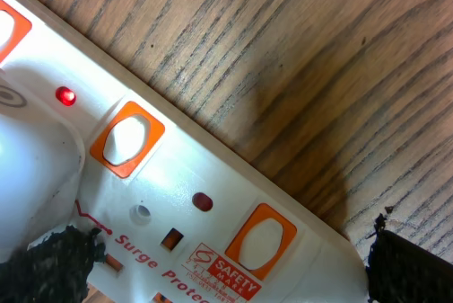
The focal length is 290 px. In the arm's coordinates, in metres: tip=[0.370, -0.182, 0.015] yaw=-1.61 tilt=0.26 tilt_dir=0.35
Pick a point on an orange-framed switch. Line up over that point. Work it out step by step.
Orange-framed switch: pixel (265, 217)
Spot straight below the gripper: (232, 246)
Error right in the image ≈ 0.011 m
Error up in the image ≈ 0.009 m
Image right, in the arm's axes = (cos(yaw), sin(yaw)) = (cos(-1.61), sin(-1.61)) = (-0.039, -0.999)
Image up, in the arm's axes = (-sin(yaw), cos(yaw)) = (0.999, -0.039)
Move = error right * image right + error up * image up = 0.011 * (-0.039, -0.999) + 0.009 * (0.999, -0.039) = (0.009, -0.011) m
New position = tip + move = (0.370, -0.182) + (0.009, -0.011) = (0.379, -0.193) m
Distance to move = sqrt(0.009^2 + (-0.011)^2) = 0.014 m
Lined up before moving (within 0.02 m)? 0.014 < 0.02, so yes
